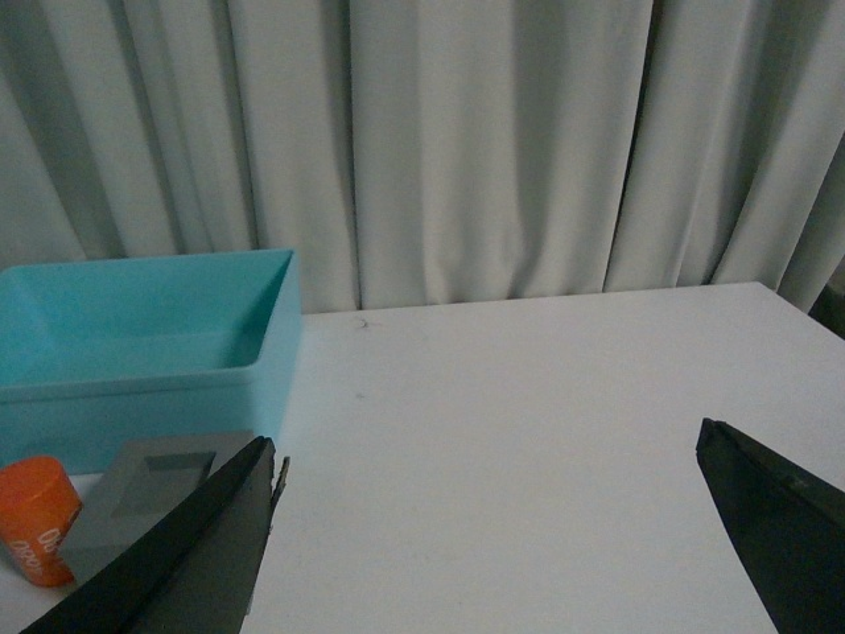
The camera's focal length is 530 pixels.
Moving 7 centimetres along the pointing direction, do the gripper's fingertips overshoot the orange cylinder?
No.
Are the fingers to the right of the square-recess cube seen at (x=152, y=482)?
Yes.
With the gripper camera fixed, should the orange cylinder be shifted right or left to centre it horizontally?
right
